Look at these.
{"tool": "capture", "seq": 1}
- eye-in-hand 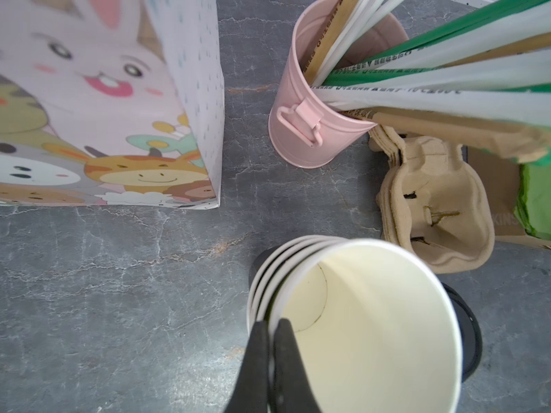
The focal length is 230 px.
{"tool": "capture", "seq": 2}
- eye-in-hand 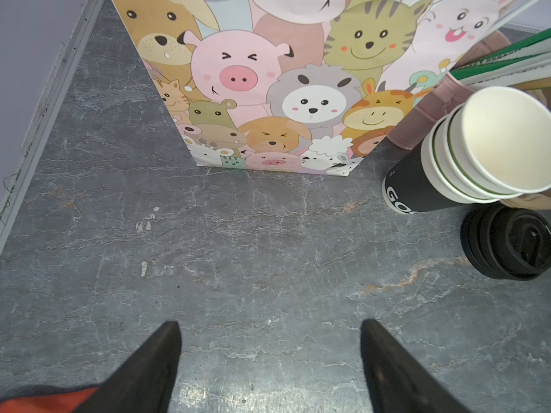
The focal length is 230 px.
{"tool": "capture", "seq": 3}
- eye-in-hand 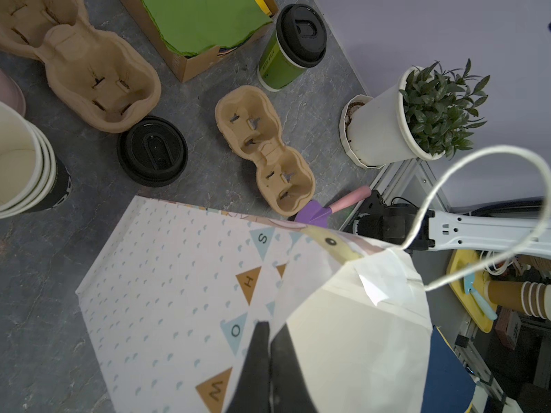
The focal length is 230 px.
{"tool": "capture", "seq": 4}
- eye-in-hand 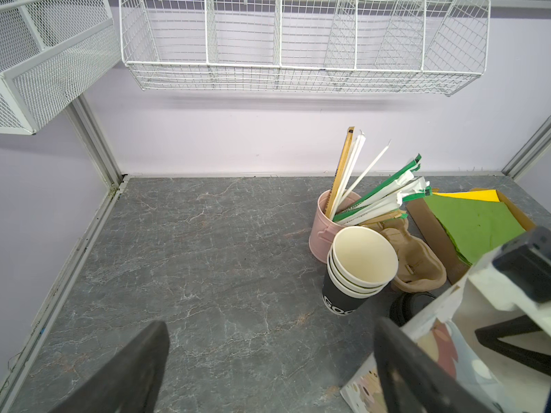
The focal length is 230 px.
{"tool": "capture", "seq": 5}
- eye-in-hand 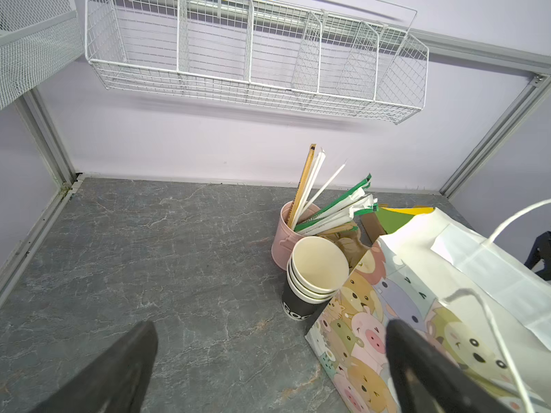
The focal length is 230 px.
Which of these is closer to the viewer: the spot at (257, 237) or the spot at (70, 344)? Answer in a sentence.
Between the spot at (257, 237) and the spot at (70, 344), the one more in the foreground is the spot at (70, 344).

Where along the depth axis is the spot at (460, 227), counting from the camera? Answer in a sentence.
From the viewpoint of this photo, the spot at (460, 227) is 280 mm away.

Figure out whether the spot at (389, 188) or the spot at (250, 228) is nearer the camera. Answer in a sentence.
Depth-wise, of the spot at (250, 228) and the spot at (389, 188), the nearer is the spot at (250, 228).

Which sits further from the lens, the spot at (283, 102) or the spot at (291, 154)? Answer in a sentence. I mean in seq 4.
Comparing the spot at (291, 154) with the spot at (283, 102), the object at greater depth is the spot at (291, 154).

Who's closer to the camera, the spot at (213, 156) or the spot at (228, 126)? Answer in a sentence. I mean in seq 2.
Between the spot at (213, 156) and the spot at (228, 126), the one more in the foreground is the spot at (228, 126).

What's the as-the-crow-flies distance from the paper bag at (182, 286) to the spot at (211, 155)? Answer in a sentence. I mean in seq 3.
The Euclidean distance from the paper bag at (182, 286) to the spot at (211, 155) measures 275 mm.

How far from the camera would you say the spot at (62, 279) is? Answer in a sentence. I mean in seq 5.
The spot at (62, 279) appears at a camera distance of 398 mm.

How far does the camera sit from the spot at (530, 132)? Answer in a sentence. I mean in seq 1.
The spot at (530, 132) appears at a camera distance of 86 mm.

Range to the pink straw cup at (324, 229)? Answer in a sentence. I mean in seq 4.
The pink straw cup at (324, 229) has a depth from the camera of 420 mm.

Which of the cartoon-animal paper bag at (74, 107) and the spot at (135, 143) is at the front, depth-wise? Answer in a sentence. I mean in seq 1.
Between the cartoon-animal paper bag at (74, 107) and the spot at (135, 143), the one closer to the camera is the cartoon-animal paper bag at (74, 107).

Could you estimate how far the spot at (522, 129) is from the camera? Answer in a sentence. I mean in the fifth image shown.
Looking through the camera, the spot at (522, 129) is about 677 mm away.

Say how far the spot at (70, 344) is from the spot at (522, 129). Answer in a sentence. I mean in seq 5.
The distance separating the spot at (70, 344) and the spot at (522, 129) is roughly 1131 mm.

